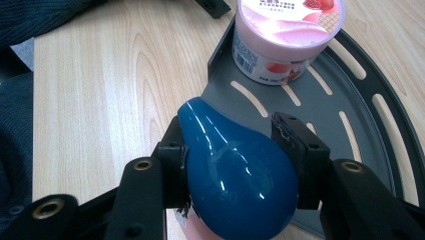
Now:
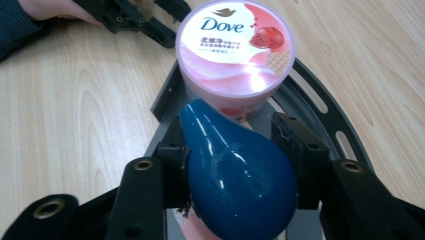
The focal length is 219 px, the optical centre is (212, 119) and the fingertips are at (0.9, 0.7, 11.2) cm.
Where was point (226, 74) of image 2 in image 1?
[282, 29]
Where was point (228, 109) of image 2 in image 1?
[277, 64]
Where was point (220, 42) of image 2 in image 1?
[276, 2]
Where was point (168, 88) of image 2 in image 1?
[220, 49]
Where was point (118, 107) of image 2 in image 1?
[170, 67]
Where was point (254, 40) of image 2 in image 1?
[307, 2]
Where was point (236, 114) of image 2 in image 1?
[282, 72]
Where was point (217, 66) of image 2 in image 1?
[274, 22]
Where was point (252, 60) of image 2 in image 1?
[305, 19]
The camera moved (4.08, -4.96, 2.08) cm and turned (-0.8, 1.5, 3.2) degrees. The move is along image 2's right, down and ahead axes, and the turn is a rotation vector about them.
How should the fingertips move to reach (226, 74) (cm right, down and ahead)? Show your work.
Match in image 1: (282, 29)
Lens distortion: small
Without the rotation = (282, 29) rotated by (0.8, -1.5, -3.2) degrees = (271, 23)
Shift in y = 23 − 74 = -51 px
Pixels from centre = 23 − 119 = -96 px
Depth = (focal length × move down − pixels from centre × move ahead) / shift = (219 × (-4.96) − (-96) × 2.08) / (-51) = (-1086.24 − (-199.68)) / (-51) = -886.56 / (-51) = 17.4 cm
Right of the camera = (x − centre x) × depth / focal length = (226 − 212) × 17.4 / 219 = 1.1 cm
Down from the camera = (y − centre y) × depth / focal length = (74 − 119) × 17.4 / 219 = -3.6 cm
Offset = (right, down, depth) − fingertips = (1.1, -3.6, 17.4) − (0.9, 0.7, 11.2) = (0.2, -4.3, 6.2) cm
Would closing now pinch that exact spot? no
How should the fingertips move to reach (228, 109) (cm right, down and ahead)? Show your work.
Match in image 1: (277, 64)
Lens distortion: small
Without the rotation = (277, 64) rotated by (0.8, -1.5, -3.2) degrees = (268, 58)
Shift in y = 58 − 109 = -51 px
Pixels from centre = 58 − 119 = -61 px
Depth = (focal length × move down − pixels from centre × move ahead) / shift = (219 × (-4.96) − (-61) × 2.08) / (-51) = (-1086.24 − (-126.88)) / (-51) = -959.36 / (-51) = 18.8 cm
Right of the camera = (x − centre x) × depth / focal length = (228 − 212) × 18.8 / 219 = 1.4 cm
Down from the camera = (y − centre y) × depth / focal length = (109 − 119) × 18.8 / 219 = -0.9 cm
Offset = (right, down, depth) − fingertips = (1.4, -0.9, 18.8) − (0.9, 0.7, 11.2) = (0.5, -1.6, 7.6) cm
Would closing now pinch that exact spot? no
